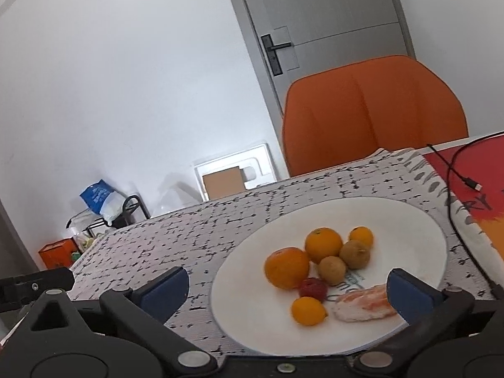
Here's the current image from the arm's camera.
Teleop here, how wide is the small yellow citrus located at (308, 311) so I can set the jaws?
2.8 centimetres
